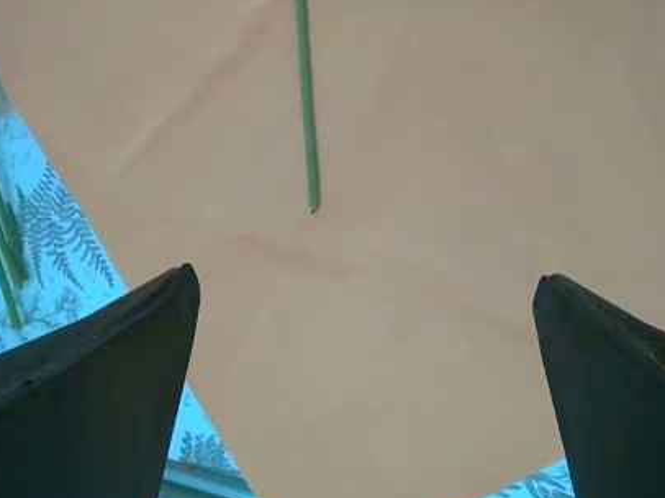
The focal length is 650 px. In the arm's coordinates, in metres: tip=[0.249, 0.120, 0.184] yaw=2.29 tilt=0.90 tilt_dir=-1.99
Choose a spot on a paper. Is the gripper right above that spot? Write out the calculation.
Paper: at (603, 40)
Spot straight below the gripper: (540, 218)
Gap right in the image ≈ 0.026 m
Gap up in the image ≈ 0.080 m
Image right, in the arm's axes = (cos(yaw), sin(yaw)) = (cos(2.29), sin(2.29)) = (-0.659, 0.752)
Image up, in the arm's axes = (-sin(yaw), cos(yaw)) = (-0.752, -0.659)
Move = gap right · image right + gap up · image up = 0.026 · (-0.659, 0.752) + 0.080 · (-0.752, -0.659) = (-0.077, -0.033) m
New position = tip + move = (0.249, 0.120) + (-0.077, -0.033) = (0.172, 0.087) m
Length of the move = √((-0.077)² + (-0.033)²) = 0.084 m
Lined up (within 0.02 m)? 0.084 ≥ 0.02, so no
